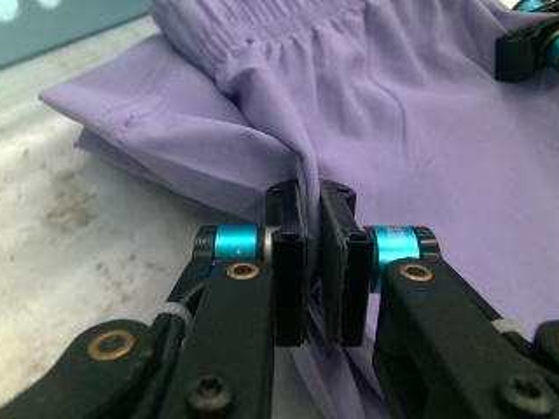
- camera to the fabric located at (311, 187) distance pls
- 10.0cm
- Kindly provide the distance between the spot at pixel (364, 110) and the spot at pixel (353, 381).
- 9.6cm
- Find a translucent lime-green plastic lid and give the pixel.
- translucent lime-green plastic lid not found
